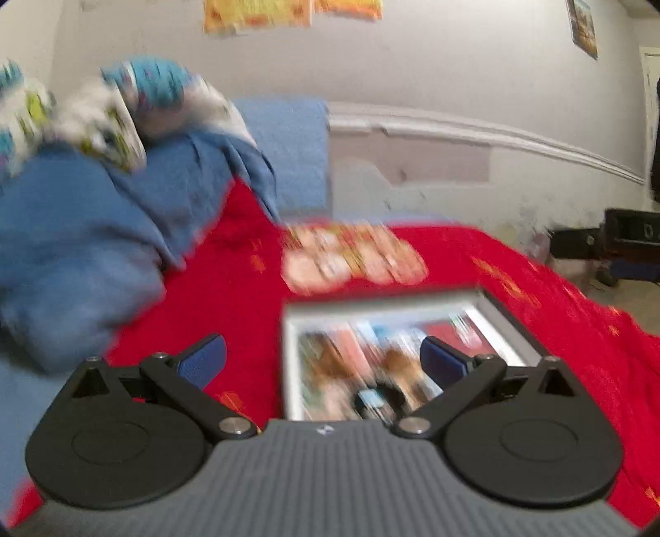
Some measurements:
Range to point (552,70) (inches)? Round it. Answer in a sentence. Point (552,70) sits 39 in from the camera.
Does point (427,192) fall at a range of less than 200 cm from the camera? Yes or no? yes
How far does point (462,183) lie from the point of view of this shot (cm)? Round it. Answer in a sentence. Point (462,183) appears at a camera distance of 114 cm.
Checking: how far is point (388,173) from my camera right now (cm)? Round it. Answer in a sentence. In camera coordinates, point (388,173) has a depth of 107 cm.
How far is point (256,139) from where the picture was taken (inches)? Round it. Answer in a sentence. The distance from the camera to point (256,139) is 37 in.
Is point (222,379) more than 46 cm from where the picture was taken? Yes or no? no
